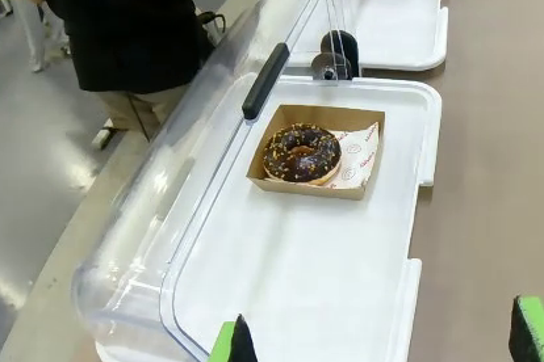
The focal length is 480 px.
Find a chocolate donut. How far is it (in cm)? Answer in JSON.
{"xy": [302, 154], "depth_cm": 56.1}
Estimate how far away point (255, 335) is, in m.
0.441
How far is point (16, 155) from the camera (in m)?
2.040
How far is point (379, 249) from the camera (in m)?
0.492
